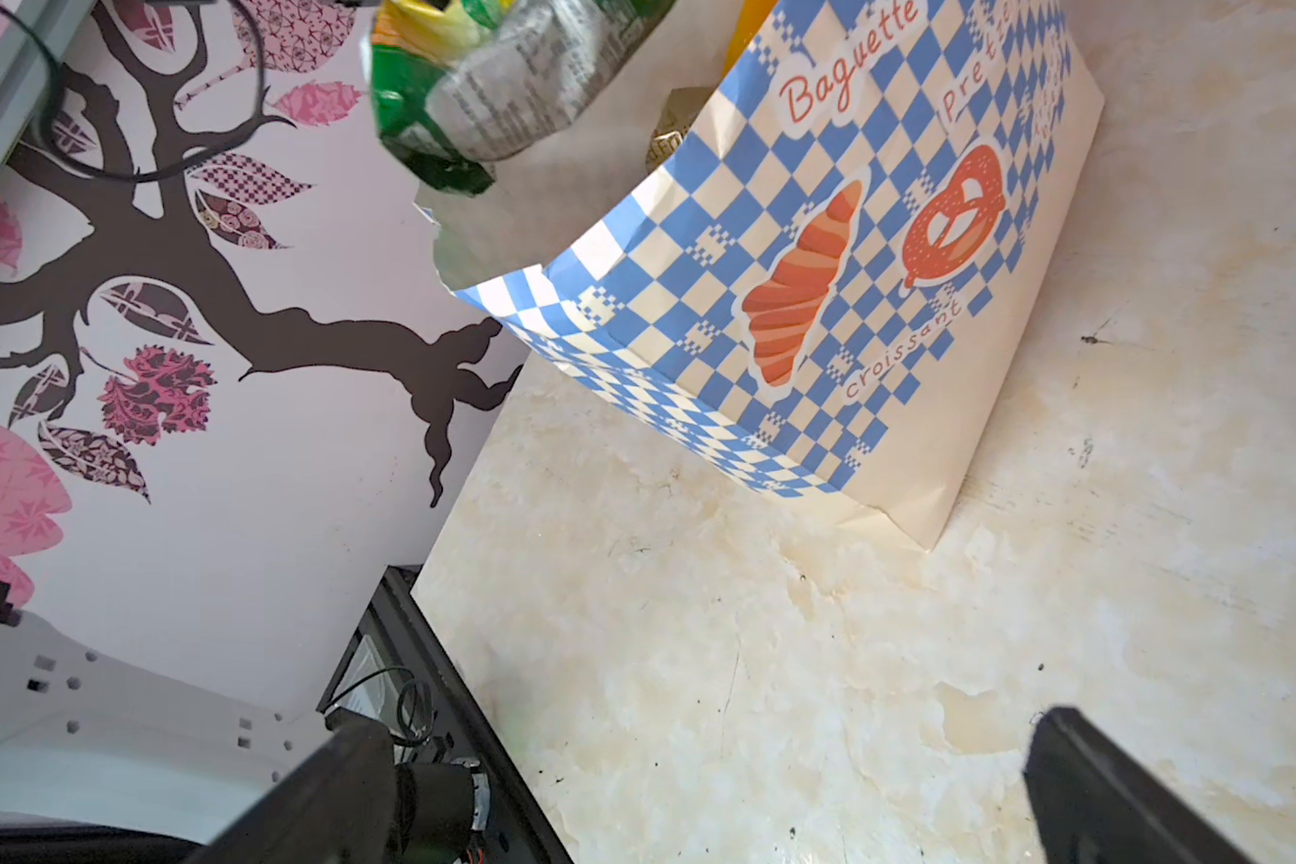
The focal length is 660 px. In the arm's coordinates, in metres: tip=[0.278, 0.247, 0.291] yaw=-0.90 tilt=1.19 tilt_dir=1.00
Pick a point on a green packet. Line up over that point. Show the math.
Green packet: pixel (489, 71)
Where the gripper would land: (1117, 817)
Gap right in the image ≈ -0.063 m
Gap up in the image ≈ 0.181 m
Image right, in the arm's axes = (cos(yaw), sin(yaw)) = (cos(-0.90), sin(-0.90)) = (0.622, -0.783)
Image up, in the arm's axes = (-sin(yaw), cos(yaw)) = (0.783, 0.622)
Move = gap right × image right + gap up × image up = -0.063 × (0.622, -0.783) + 0.181 × (0.783, 0.622) = (0.103, 0.162) m
Target = tip + move = (0.278, 0.247) + (0.103, 0.162) = (0.381, 0.409) m
Length of the move = √(0.103² + 0.162²) = 0.192 m
Lined up before the move (within 0.02 m)? 0.192 ≥ 0.02, so no
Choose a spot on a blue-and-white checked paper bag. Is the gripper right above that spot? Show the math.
Blue-and-white checked paper bag: pixel (908, 79)
Where the gripper would land: (1117, 817)
Gap right in the image ≈ 0.041 m, ignoring height (the point only appears left of the landing spot because of the viewpoint)
Gap up in the image ≈ 0.176 m
Image right, in the arm's axes = (cos(yaw), sin(yaw)) = (cos(-0.90), sin(-0.90)) = (0.622, -0.783)
Image up, in the arm's axes = (-sin(yaw), cos(yaw)) = (0.783, 0.622)
Move = gap right × image right + gap up × image up = 0.041 × (0.622, -0.783) + 0.176 × (0.783, 0.622) = (0.163, 0.077) m
Target = tip + move = (0.278, 0.247) + (0.163, 0.077) = (0.441, 0.324) m
Length of the move = √(0.163² + 0.077²) = 0.180 m
Lined up (within 0.02 m)? 0.180 ≥ 0.02, so no
